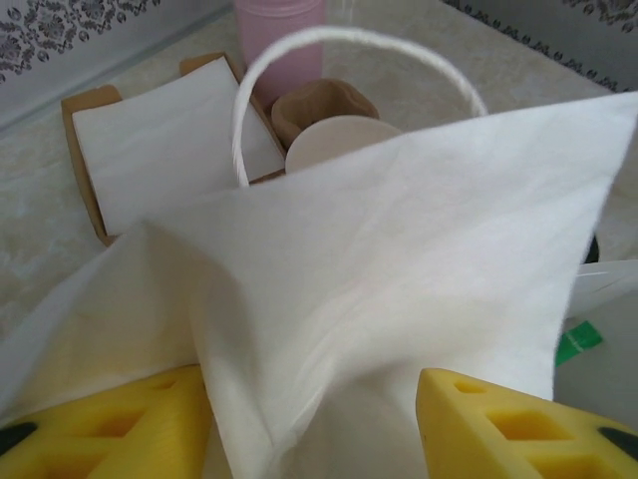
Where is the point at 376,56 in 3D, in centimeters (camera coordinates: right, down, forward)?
(9.6, -28.0, 58.5)

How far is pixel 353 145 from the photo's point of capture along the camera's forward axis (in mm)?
274

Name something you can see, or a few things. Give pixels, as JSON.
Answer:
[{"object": "white napkin", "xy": [399, 249]}]

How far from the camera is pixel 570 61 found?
62.7 cm

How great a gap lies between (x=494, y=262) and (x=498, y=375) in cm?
3.7

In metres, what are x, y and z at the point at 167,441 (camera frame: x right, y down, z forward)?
(-0.025, 0.035, 0.068)

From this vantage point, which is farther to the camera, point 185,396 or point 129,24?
point 129,24

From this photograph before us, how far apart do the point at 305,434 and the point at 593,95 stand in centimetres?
66.3

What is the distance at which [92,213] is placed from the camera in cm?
39.4

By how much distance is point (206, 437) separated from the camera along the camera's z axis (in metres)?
0.09

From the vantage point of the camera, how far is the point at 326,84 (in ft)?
1.49

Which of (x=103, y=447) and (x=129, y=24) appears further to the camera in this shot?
(x=129, y=24)

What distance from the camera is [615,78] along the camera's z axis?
599 millimetres

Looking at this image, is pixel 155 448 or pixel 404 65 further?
pixel 404 65

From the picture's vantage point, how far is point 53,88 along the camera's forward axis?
0.54 m

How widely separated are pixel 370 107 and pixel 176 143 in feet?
0.73

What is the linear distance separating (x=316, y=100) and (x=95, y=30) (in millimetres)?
344

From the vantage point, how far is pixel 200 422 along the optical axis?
0.09 metres
